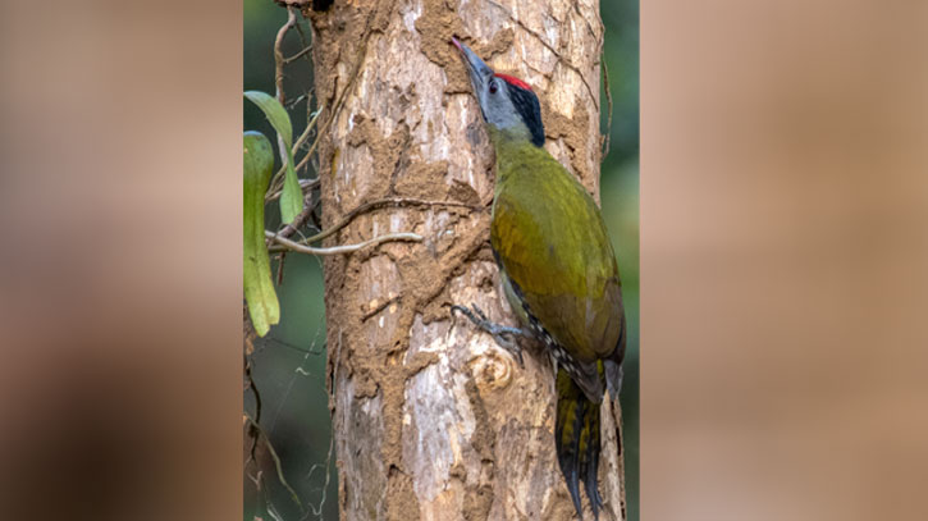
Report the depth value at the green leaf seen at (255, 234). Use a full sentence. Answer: The distance between the lens and the green leaf seen at (255, 234) is 797 mm.
